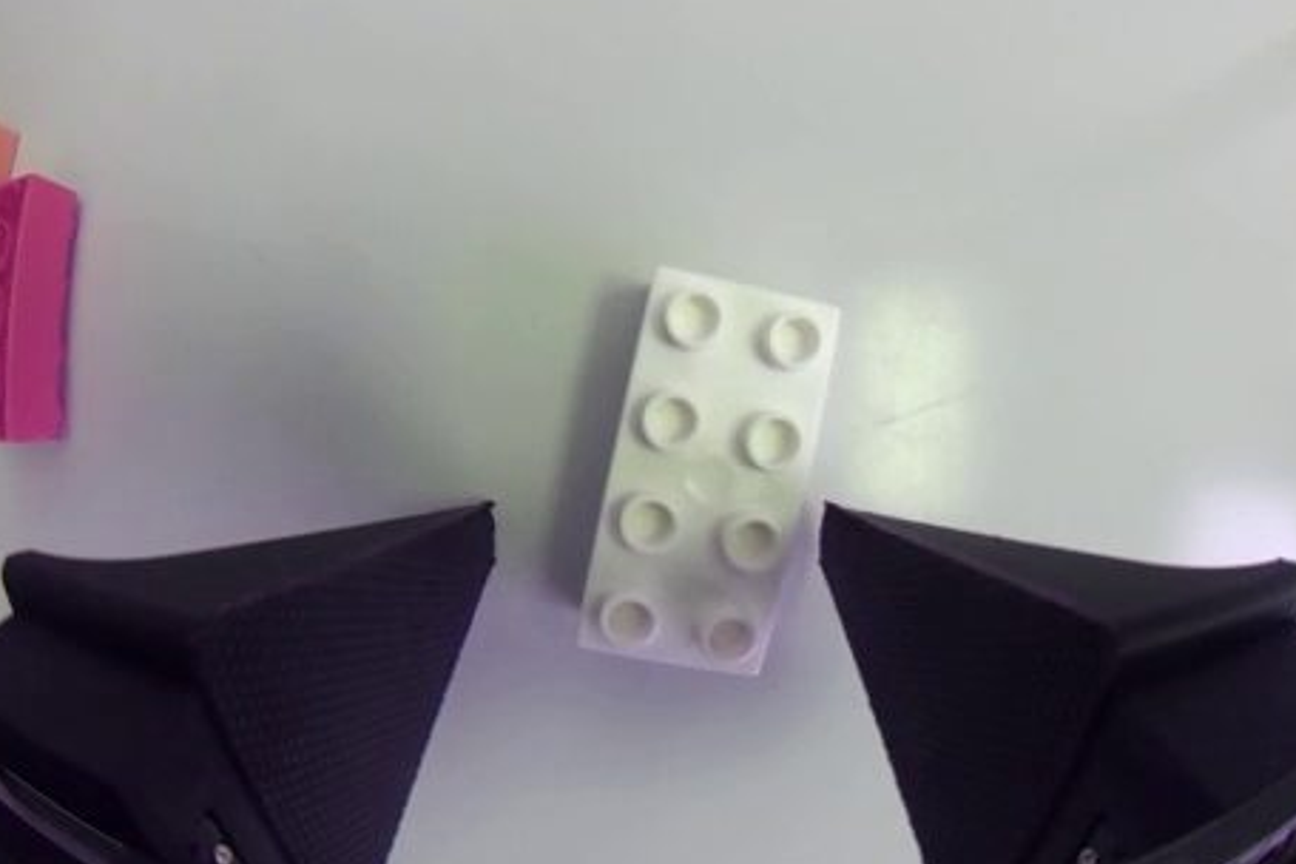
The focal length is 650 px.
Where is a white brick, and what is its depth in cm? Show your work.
Location: (711, 470)
Endpoints: (613, 455), (807, 496)
Span in the image = sqrt((807 - 613)^2 + (496 - 455)^2) = 198 px
Actual span ≈ 3.3 cm
Distance = focal length * actual span / span in the image = 650 * 3.3 / 198 = 10.8 cm
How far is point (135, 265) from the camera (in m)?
0.113
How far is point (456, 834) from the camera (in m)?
0.108
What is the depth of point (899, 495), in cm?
11.9
